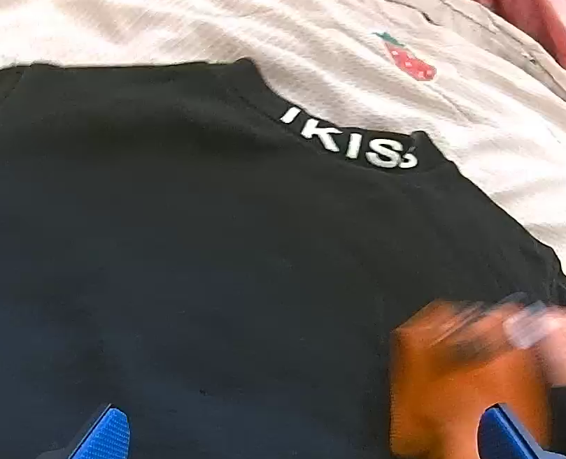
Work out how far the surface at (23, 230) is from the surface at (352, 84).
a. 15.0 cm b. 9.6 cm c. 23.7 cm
c.
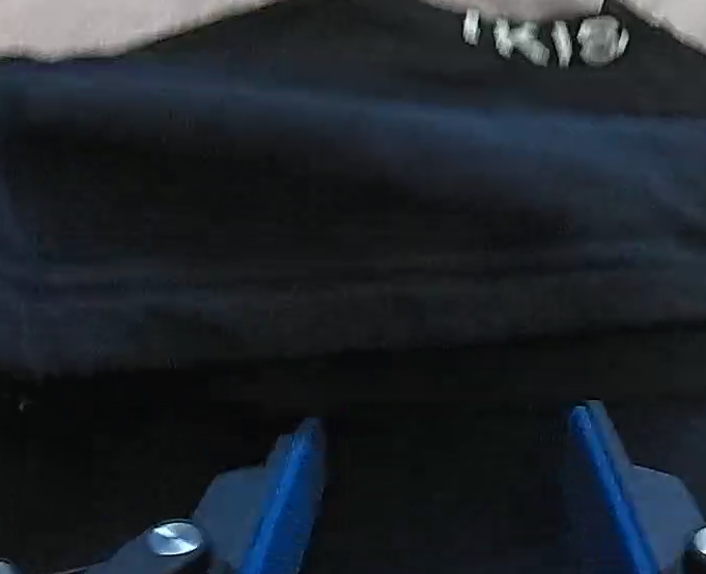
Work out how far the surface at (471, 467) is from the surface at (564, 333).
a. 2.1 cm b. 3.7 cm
b.
